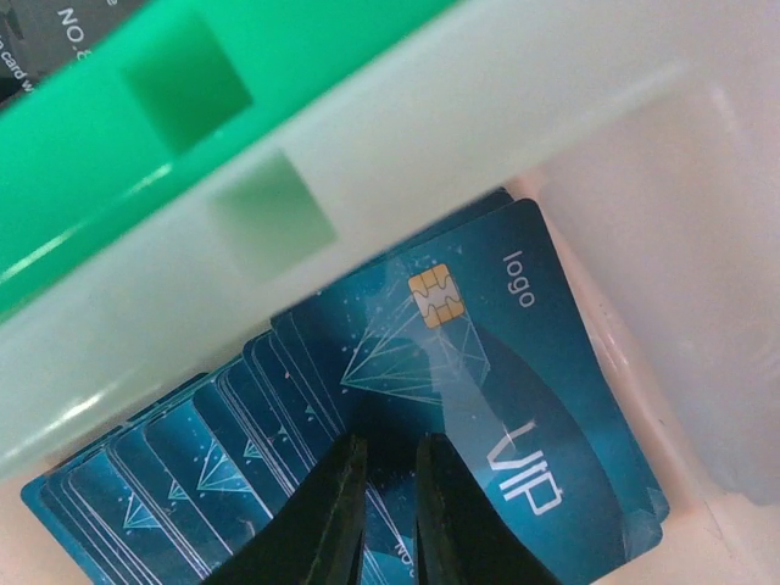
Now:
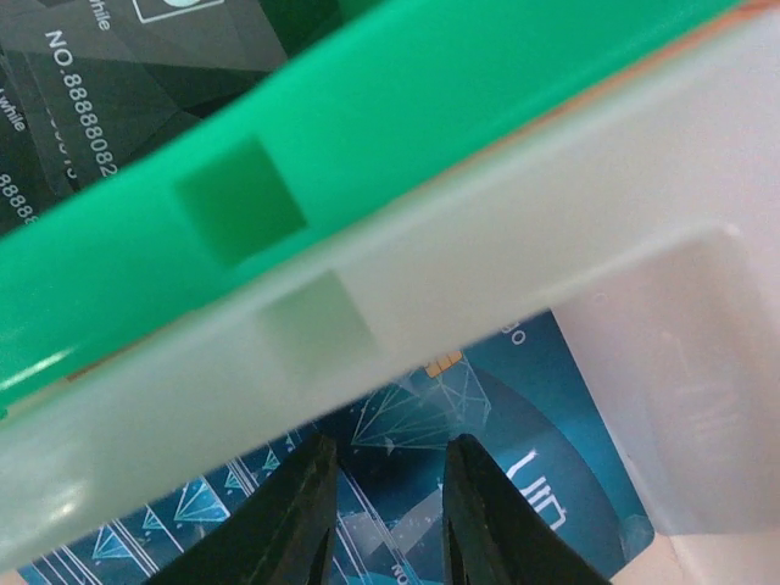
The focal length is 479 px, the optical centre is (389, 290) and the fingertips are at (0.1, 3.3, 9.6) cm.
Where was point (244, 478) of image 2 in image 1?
[265, 446]
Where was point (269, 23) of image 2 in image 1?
out of view
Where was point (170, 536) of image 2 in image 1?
[195, 508]
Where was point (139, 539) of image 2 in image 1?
[166, 509]
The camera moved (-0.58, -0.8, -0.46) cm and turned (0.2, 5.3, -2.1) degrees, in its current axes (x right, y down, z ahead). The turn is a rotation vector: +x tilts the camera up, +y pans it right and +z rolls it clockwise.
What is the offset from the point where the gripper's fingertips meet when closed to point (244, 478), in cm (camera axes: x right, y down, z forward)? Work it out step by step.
Same point in image 1: (265, 446)
Lens distortion: small
With the camera's turn undone = (265, 446) rotated by (-0.2, -5.3, 2.1) degrees = (210, 447)
Disparity in x = 210 - 244 = -34 px
Pixels from centre = 210 - 389 = -179 px
Depth = (focal length * move right - pixels from centre * move ahead) / disparity = (479 * (-0.58) - (-179) * (-0.46)) / (-34) = (-277.82 - 82.34) / (-34) = -360.16 / (-34) = 10.6 cm
Right of the camera = (x - centre x) * depth / focal length = (244 - 389) * 10.6 / 479 = -3.2 cm
Down from the camera = (y - centre y) * depth / focal length = (478 - 290) * 10.6 / 479 = 4.2 cm
From the fingertips = (right, down, depth) - fingertips = (-3.2, 4.2, 10.6) - (0.1, 3.3, 9.6) = (-3.3, 0.9, 1.0) cm
Between the fingers? maybe
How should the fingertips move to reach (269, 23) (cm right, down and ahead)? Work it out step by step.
Same point in image 1: out of view, so can't triangulate
Estimated depth ≈ 8.4 cm
Right of the camera = (x - centre x) * depth / focal length = (269 - 389) * 8.4 / 479 = -2.1 cm
Down from the camera = (y - centre y) * depth / focal length = (23 - 290) * 8.4 / 479 = -4.7 cm
From the fingertips = (right, down, depth) - fingertips = (-2.1, -4.7, 8.4) - (0.1, 3.3, 9.6) = (-2.2, -8.0, -1.2) cm
Between the fingers? no
